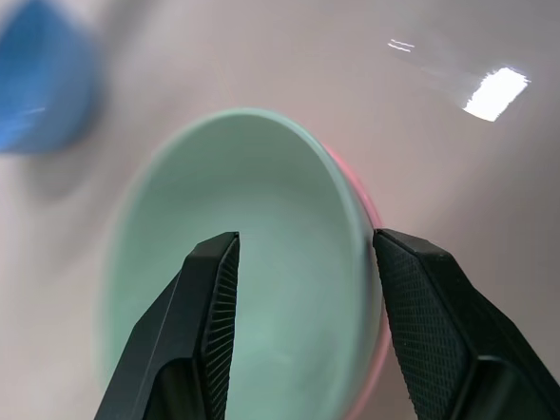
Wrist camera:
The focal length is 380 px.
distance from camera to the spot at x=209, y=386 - 6.3cm.
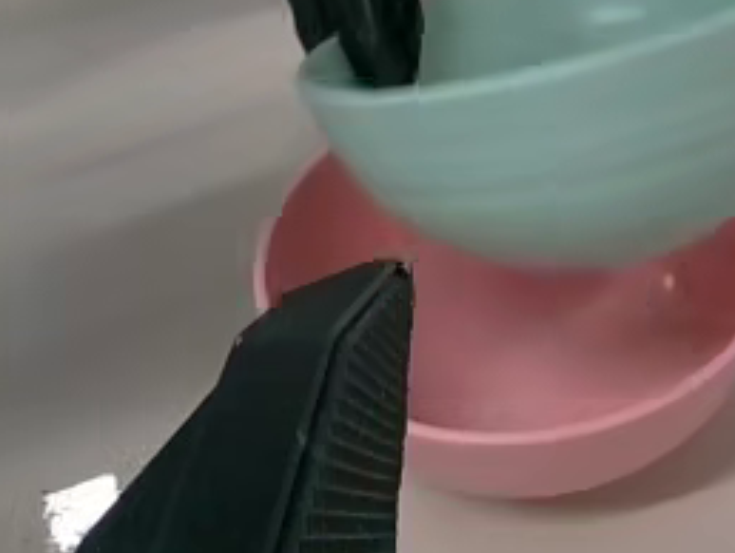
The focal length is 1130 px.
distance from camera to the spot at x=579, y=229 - 23.3cm.
